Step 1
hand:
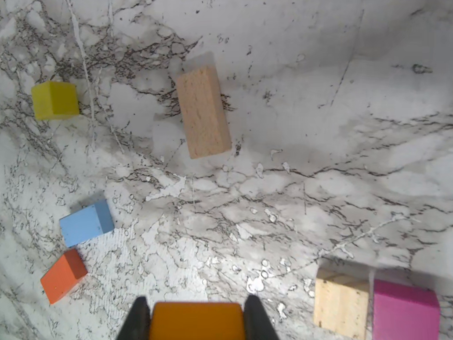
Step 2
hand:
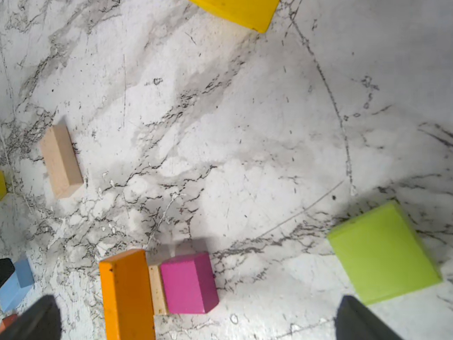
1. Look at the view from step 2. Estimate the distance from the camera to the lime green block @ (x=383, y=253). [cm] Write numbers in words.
Twelve centimetres
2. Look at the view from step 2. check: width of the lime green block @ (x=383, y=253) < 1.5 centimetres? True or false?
False
